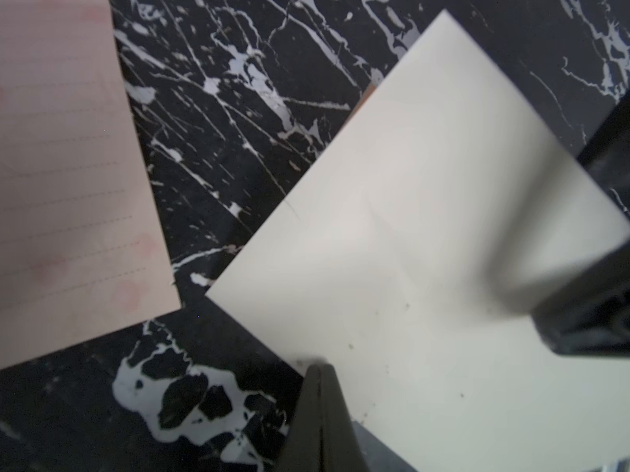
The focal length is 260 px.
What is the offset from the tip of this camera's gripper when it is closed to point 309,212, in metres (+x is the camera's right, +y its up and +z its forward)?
(-0.005, 0.056, 0.002)

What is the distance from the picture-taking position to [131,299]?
85 millimetres

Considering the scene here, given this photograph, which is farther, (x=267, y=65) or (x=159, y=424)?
(x=267, y=65)

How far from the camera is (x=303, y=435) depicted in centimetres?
6.5

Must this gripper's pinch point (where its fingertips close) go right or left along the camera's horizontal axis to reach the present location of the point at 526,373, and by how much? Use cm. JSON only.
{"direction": "right", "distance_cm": 6.9}

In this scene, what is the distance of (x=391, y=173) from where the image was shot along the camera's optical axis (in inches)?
3.89

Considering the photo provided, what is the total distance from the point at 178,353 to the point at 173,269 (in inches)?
1.01

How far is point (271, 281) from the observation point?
0.312ft

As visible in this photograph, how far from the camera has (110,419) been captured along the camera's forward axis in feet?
0.268

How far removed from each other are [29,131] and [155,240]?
4.4 cm

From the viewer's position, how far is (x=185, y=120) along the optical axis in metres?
0.094

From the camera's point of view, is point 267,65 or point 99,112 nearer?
point 99,112

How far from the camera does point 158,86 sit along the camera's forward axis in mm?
92

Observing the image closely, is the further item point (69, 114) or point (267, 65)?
point (267, 65)

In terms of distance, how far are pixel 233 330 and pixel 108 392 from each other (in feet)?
0.125

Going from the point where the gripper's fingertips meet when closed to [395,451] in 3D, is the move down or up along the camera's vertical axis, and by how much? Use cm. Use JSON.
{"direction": "down", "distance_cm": 2.8}

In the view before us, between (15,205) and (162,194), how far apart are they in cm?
3.7

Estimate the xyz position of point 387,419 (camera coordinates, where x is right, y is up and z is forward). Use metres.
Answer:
(0.027, -0.064, 0.100)

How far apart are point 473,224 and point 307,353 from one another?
0.233 feet

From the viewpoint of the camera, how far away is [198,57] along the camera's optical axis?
9.8 centimetres

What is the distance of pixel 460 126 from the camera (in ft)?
0.316

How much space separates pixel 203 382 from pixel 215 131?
0.082 meters

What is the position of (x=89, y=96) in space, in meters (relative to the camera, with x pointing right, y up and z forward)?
(-0.069, 0.040, 0.082)

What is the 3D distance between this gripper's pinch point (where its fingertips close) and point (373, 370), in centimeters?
1.9

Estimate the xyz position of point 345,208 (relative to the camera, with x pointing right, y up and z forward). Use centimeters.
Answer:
(1.1, 1.0, 9.8)
